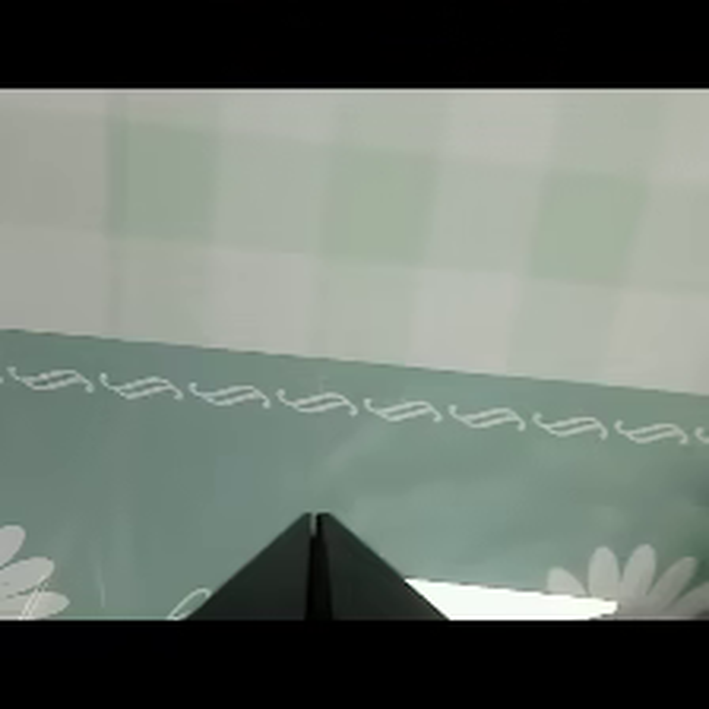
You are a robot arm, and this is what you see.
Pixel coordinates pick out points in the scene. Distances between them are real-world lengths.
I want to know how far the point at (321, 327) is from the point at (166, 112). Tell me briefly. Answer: Around 10.0 centimetres, point to point.
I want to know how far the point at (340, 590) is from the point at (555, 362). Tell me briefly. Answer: Around 19.1 centimetres, point to point.
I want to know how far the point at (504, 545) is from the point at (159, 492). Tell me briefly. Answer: Around 16.0 centimetres, point to point.
